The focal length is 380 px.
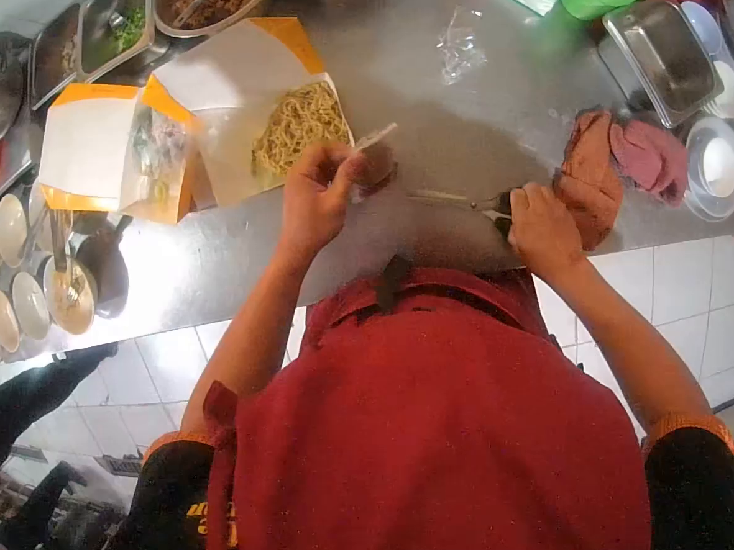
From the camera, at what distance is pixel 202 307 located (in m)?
0.602

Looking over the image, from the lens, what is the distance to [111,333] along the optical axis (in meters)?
0.648

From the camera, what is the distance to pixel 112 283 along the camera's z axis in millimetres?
620

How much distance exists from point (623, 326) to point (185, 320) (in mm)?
662

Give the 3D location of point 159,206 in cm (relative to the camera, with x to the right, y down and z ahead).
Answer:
(-33.8, -11.6, 55.2)

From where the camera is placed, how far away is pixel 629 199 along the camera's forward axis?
18.73 inches

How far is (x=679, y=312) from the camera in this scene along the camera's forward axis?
135.1 cm

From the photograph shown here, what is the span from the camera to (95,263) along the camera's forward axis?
602 millimetres

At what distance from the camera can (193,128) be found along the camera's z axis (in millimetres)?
459

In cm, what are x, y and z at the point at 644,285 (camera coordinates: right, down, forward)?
(120.5, 2.6, 135.8)

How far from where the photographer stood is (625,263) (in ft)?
4.536

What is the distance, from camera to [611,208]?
471mm

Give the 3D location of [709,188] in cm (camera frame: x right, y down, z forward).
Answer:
(50.1, -14.4, 38.9)
